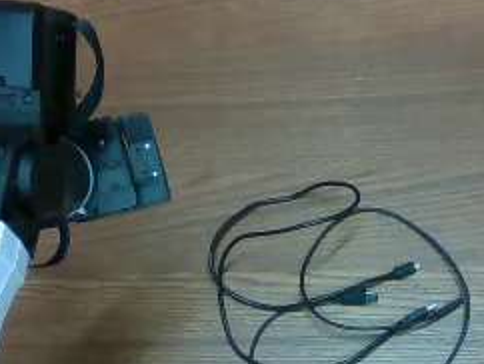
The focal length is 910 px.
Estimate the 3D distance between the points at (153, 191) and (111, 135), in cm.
5.1
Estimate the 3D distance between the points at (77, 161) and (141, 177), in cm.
7.5
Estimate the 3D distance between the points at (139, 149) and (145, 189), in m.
0.029
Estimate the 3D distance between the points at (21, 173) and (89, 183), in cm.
14.8
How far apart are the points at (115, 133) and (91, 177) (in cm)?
3.9
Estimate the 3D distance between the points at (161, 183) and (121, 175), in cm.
3.3
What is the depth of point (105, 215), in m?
0.654
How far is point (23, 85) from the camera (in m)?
0.516
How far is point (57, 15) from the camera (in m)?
0.537
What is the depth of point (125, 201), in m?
0.646
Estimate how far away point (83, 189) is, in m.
0.607
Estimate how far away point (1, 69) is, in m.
0.516
